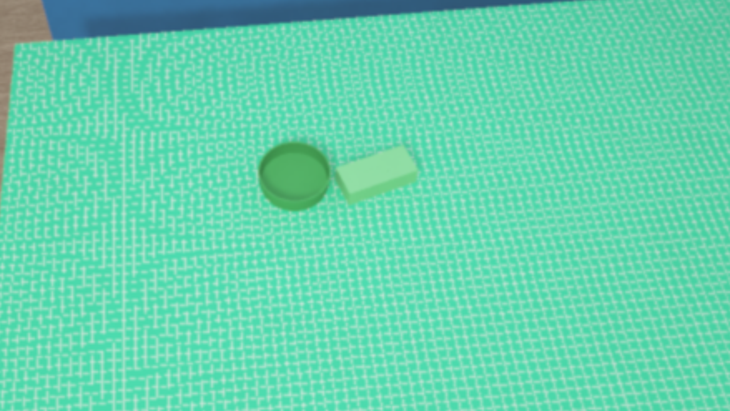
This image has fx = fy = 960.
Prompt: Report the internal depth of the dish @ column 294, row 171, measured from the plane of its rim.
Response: About 1.8 cm.

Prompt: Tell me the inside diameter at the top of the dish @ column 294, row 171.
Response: About 8.0 cm.

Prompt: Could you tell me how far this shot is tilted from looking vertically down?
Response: About 33°.

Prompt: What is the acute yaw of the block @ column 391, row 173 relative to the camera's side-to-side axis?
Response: About 25°.

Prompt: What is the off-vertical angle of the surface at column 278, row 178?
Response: About 90°.

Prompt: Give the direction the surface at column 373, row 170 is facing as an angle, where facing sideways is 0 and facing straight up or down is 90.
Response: About 90°.

